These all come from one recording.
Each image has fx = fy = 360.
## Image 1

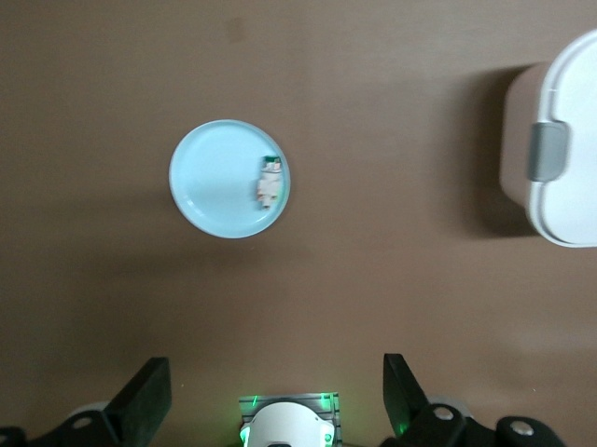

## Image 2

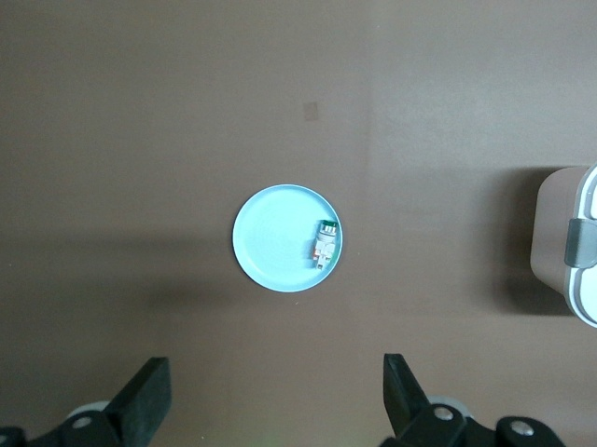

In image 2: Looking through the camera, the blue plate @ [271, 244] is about 0.63 meters away.
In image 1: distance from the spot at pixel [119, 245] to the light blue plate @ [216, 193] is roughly 0.20 meters
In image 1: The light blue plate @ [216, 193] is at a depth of 0.58 meters.
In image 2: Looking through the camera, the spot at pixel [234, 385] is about 0.67 meters away.
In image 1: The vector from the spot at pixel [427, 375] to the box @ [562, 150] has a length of 0.46 meters.
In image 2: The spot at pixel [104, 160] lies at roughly 0.62 meters from the camera.
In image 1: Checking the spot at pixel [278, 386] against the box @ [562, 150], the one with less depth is the box @ [562, 150].
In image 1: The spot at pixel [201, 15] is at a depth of 0.50 meters.
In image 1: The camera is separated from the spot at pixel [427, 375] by 0.68 meters.
